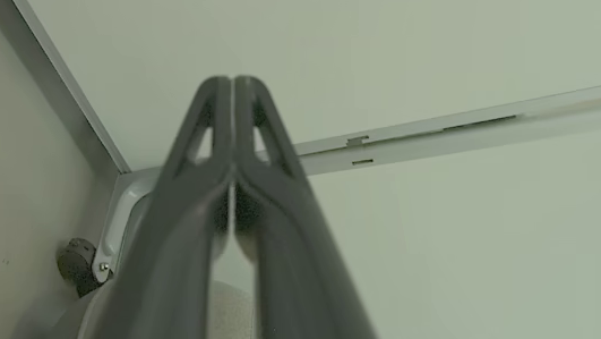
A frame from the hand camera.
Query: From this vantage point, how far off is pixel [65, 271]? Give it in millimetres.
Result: Pixel [65, 271] sits about 859 millimetres away.
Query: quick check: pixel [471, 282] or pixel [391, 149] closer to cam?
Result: Pretty sure it's pixel [391, 149].
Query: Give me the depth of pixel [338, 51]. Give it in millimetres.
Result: Maybe 805 millimetres.
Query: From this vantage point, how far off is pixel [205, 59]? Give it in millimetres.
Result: Around 803 millimetres.
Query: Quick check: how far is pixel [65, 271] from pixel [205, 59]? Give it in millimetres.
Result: roughly 397 millimetres
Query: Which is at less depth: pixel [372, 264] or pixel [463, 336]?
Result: Should be pixel [372, 264].
